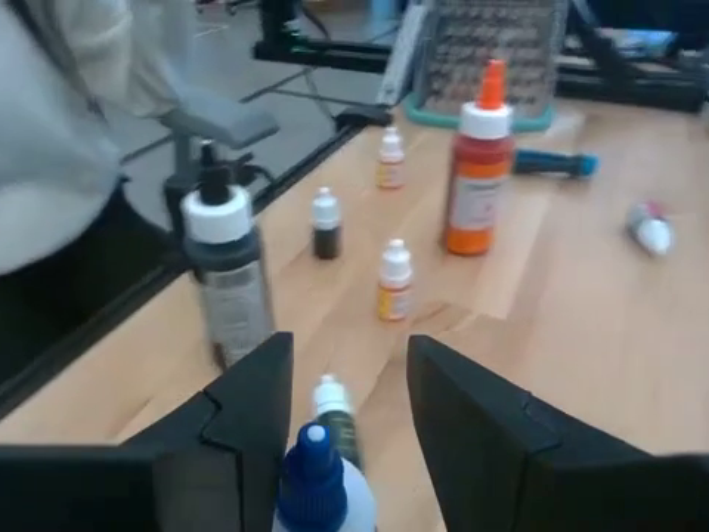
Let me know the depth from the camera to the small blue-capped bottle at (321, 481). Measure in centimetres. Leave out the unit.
8.8

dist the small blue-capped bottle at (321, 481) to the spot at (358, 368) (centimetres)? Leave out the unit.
16.2

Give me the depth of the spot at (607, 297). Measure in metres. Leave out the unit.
0.298

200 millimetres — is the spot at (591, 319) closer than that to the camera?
no

